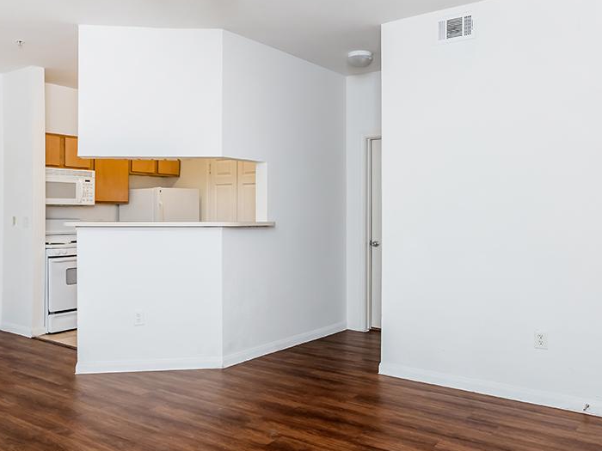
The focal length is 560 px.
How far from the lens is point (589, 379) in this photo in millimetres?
3674

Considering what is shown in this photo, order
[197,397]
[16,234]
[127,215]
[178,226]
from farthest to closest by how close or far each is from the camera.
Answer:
[127,215] → [16,234] → [178,226] → [197,397]

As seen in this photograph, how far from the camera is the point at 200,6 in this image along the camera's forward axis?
391 cm

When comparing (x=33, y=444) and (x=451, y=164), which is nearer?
(x=33, y=444)

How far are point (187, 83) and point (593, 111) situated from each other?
2.84 metres

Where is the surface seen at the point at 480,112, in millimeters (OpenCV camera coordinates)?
(1222, -785, 4028)

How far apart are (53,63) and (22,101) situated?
0.58m

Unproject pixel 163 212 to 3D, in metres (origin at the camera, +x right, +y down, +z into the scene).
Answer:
(-1.58, -0.15, 6.34)

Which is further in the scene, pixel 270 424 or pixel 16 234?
pixel 16 234

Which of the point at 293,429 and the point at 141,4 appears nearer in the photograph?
the point at 293,429

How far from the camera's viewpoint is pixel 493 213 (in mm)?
3993

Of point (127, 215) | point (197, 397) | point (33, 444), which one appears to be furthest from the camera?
point (127, 215)

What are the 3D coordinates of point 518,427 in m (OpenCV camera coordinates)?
(1.22, 1.15, 3.35)

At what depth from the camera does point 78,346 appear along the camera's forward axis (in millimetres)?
4165

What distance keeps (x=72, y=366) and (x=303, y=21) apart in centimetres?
327

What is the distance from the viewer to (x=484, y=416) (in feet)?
11.6

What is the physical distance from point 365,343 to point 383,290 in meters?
1.18

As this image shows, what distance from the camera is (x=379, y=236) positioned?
5940mm

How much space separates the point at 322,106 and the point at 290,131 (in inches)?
24.7

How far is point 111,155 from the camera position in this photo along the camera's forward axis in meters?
4.32

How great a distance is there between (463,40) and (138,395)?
3.32 metres

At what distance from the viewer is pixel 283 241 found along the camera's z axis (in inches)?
200

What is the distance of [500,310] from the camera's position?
13.0 feet
